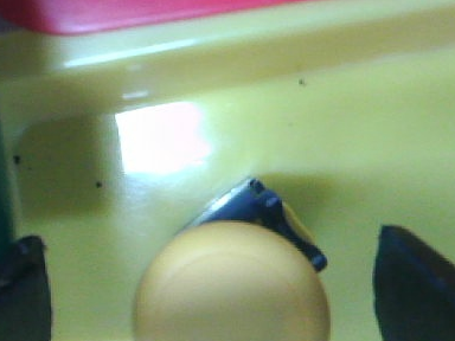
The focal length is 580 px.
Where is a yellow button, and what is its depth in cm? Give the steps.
Pixel: (231, 321)
Endpoints: (134, 314), (328, 321)
Span in pixels = sqrt((328 - 134)^2 + (321 - 314)^2) = 194 px
True span ≈ 3.8 cm
Depth = focal length * true span / span in pixels = 580 * 3.8 / 194 = 11.4 cm
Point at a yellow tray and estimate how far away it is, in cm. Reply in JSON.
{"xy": [427, 108], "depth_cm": 18.4}
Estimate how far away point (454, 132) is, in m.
0.184
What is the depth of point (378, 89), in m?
0.185
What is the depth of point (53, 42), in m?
0.161
